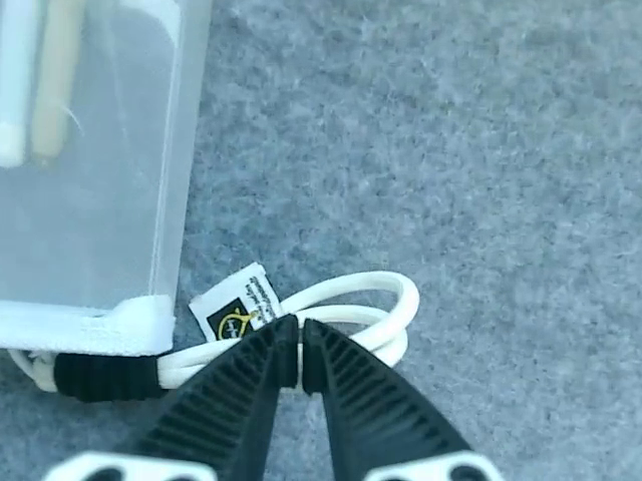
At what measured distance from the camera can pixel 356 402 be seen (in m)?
0.094

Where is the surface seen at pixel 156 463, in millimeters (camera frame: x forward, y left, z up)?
(76, 30, -37)

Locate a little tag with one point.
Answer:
(241,300)

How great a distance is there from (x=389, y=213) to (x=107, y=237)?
0.102 metres

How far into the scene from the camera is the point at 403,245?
164 mm

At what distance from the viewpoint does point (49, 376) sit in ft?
0.509

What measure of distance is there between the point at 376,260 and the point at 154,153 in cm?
8.9

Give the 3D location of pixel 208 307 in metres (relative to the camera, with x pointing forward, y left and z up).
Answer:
(0.161, 0.044, -0.024)

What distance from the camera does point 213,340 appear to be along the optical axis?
160 millimetres

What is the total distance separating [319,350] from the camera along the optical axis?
4.46 inches

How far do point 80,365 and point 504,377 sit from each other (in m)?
0.145

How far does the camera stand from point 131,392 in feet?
0.497

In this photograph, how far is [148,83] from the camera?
0.168m

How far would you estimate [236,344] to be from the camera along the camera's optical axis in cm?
11.3

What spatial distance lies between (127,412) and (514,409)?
0.442 ft

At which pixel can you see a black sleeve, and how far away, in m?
(105, 377), 0.151 m
